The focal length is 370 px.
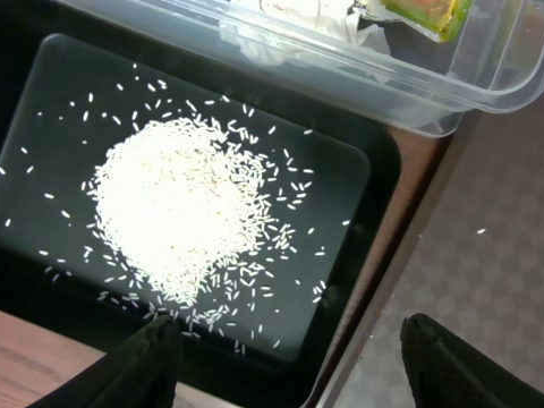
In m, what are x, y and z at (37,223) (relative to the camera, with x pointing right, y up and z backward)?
(-0.167, -0.014, -0.269)

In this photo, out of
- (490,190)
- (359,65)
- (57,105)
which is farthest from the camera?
(57,105)

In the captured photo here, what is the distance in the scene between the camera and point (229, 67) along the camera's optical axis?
24.8 centimetres

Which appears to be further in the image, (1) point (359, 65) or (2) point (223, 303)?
(2) point (223, 303)

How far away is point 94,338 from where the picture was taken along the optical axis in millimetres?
255

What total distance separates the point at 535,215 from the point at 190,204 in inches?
9.33

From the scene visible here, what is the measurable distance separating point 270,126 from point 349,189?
0.07 m

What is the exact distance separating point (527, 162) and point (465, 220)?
0.190 ft

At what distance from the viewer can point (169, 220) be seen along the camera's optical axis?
0.26 m

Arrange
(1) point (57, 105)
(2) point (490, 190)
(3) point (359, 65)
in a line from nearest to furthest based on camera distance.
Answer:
1. (3) point (359, 65)
2. (2) point (490, 190)
3. (1) point (57, 105)

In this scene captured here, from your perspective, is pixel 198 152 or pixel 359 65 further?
pixel 198 152

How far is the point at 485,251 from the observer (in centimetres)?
24.6

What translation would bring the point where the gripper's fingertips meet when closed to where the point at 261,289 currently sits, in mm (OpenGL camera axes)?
(-11, -26, -163)

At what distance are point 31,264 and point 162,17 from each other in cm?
19.7

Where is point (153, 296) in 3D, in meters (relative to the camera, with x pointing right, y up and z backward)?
(-0.084, -0.065, -0.264)

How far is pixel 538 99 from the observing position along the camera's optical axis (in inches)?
9.50

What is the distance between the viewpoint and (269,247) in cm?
25.7

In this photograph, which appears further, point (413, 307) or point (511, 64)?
point (413, 307)

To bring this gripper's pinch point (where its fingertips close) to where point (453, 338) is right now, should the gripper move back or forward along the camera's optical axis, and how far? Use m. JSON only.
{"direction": "back", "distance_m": 0.019}

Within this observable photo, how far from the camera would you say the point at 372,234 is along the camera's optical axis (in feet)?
0.79

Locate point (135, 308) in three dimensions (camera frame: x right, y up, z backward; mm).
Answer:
(-97, -75, -266)

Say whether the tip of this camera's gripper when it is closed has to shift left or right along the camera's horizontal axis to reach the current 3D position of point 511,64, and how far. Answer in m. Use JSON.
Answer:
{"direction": "right", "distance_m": 0.105}

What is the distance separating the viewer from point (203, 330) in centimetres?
26.2

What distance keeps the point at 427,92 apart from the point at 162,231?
19.0 cm

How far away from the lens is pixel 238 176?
0.843ft

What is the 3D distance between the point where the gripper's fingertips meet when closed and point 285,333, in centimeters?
17.3

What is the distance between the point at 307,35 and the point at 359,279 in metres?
0.17
